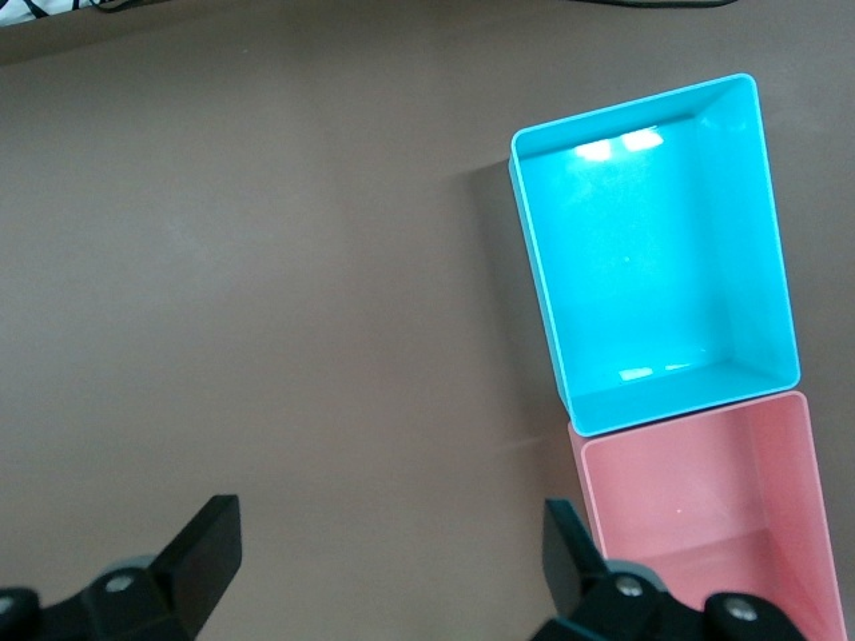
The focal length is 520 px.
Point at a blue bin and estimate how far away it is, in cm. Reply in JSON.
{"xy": [645, 203], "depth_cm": 60.4}
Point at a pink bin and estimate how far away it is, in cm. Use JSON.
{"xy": [708, 497], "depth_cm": 65.2}
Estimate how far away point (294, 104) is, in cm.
59.5
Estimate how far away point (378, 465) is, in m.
0.65
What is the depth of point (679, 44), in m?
0.58
